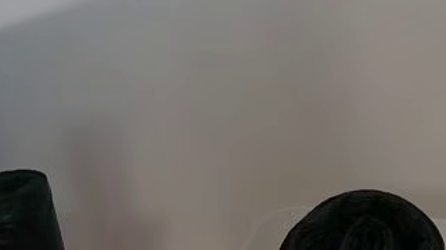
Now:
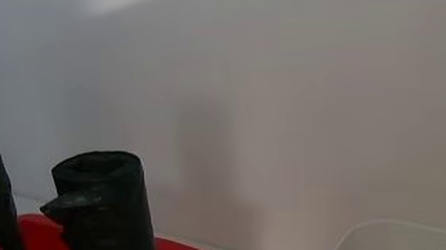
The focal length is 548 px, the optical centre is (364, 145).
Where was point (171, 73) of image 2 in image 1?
[55, 94]
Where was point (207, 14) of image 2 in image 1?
[90, 32]
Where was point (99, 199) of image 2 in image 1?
[7, 217]
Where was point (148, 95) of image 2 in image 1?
[31, 119]
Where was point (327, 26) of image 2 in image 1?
[215, 36]
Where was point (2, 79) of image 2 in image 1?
out of view
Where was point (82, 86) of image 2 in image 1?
out of view
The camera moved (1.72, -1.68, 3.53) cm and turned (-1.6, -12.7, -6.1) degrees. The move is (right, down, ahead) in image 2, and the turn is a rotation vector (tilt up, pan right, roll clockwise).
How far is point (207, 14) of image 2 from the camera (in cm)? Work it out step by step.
Same point in image 1: (90, 32)
Lens distortion: small
Without the rotation = (90, 32) rotated by (1.6, 12.7, 6.1) degrees = (240, 5)
Shift in x = 240 - 207 = 33 px
Pixels from centre = 240 - 364 = -124 px
Depth = (focal length * move right - pixels from centre * move ahead) / shift = (548 * 1.72 - (-124) * 3.53) / 33 = (942.56 - (-437.72)) / 33 = 1380.28 / 33 = 41.8 cm
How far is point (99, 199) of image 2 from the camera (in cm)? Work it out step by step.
Same point in image 1: (7, 217)
Lens distortion: small
Without the rotation = (7, 217) rotated by (1.6, 12.7, 6.1) degrees = (157, 167)
Shift in x = 157 - 99 = 58 px
Pixels from centre = 157 - 364 = -207 px
Depth = (focal length * move right - pixels from centre * move ahead) / shift = (548 * 1.72 - (-207) * 3.53) / 58 = (942.56 - (-730.71)) / 58 = 1673.27 / 58 = 28.8 cm
